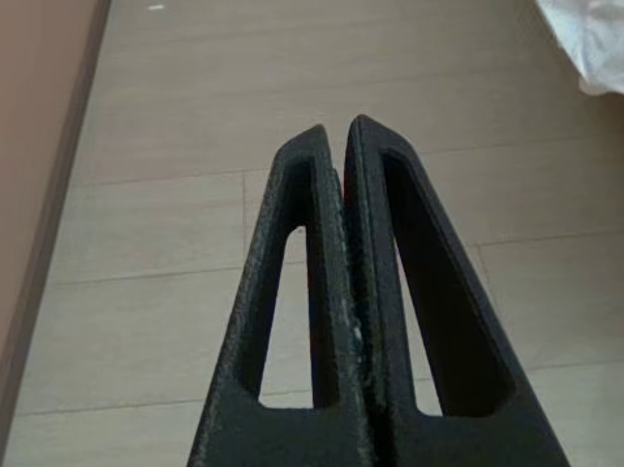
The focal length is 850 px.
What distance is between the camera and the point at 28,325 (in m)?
1.021

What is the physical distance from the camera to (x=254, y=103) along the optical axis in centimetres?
134.9

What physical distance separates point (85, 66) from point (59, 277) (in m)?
0.465

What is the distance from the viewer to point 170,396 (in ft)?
3.124

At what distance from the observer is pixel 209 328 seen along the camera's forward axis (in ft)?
3.323

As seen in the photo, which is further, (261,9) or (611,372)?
(261,9)

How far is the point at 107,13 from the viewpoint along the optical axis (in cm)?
159.5

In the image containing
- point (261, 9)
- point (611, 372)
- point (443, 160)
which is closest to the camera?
point (611, 372)

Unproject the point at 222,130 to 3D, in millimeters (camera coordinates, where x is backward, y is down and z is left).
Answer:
(-1304, -162, 139)

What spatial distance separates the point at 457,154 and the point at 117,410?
0.598 m

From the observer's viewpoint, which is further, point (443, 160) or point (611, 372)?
point (443, 160)

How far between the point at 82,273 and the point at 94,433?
9.97 inches

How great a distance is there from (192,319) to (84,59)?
23.25 inches

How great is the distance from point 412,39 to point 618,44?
895 mm

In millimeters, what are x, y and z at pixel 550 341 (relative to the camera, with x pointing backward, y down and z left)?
(-969, 121, -270)

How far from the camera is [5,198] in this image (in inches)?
39.36

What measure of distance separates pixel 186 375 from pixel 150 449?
3.94 inches

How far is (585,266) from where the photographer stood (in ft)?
3.426

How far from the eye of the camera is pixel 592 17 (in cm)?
60.2

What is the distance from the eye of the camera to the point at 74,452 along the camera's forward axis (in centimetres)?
90.8

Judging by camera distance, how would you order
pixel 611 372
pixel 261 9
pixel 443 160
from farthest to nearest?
pixel 261 9 > pixel 443 160 > pixel 611 372

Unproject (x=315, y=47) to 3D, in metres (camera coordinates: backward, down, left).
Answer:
(-1.458, -0.326, -0.009)
